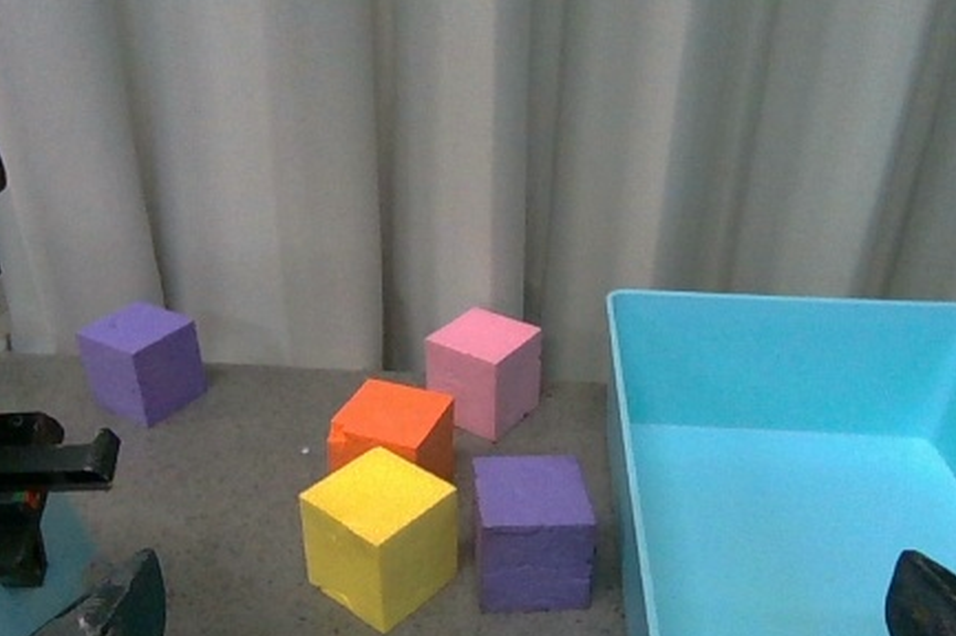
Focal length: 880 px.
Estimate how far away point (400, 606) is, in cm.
45.7
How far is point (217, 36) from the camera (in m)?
0.580
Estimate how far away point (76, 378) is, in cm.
68.1
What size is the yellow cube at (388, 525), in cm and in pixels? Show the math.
Actual size ≈ 9.3 cm
Edges: (315, 586), (444, 481)
Size in the image = sqrt((444 - 315)^2 + (586 - 481)^2) = 166 px
